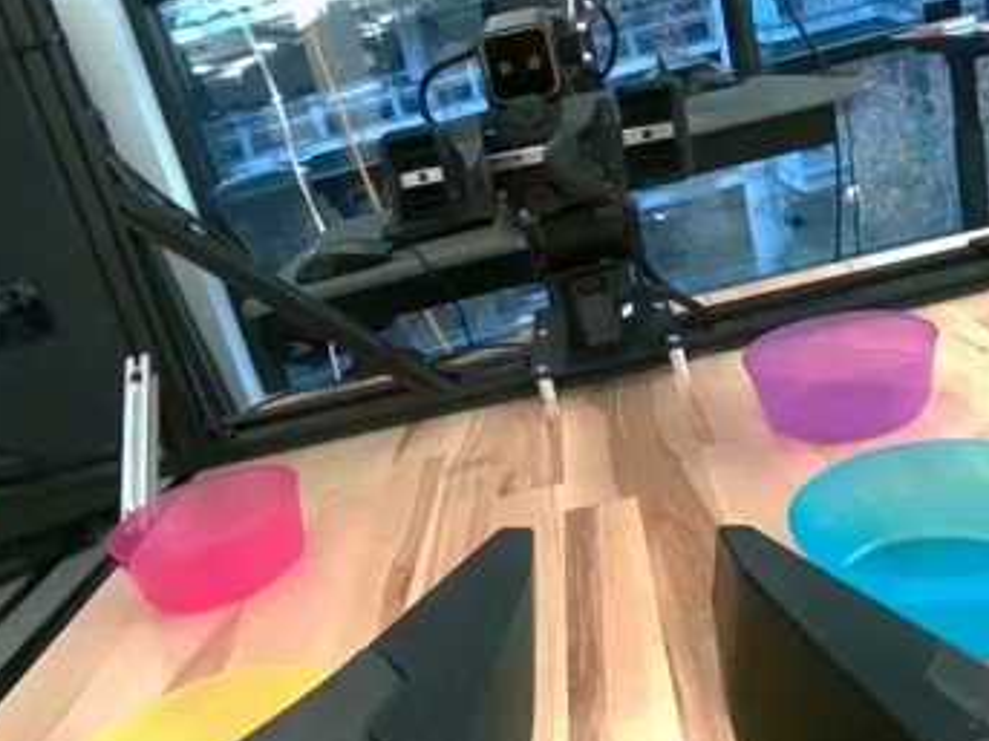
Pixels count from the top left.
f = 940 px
Prompt: The purple plastic bowl at pixel column 872, row 387 less wide than 0.04 m?
Options: Yes | No
Response: No

Prompt: Which of the two, the blue bowl at pixel column 950, row 520 or the pink bowl at pixel column 174, row 557, is further from the camera?
Options: the blue bowl | the pink bowl
Response: the pink bowl

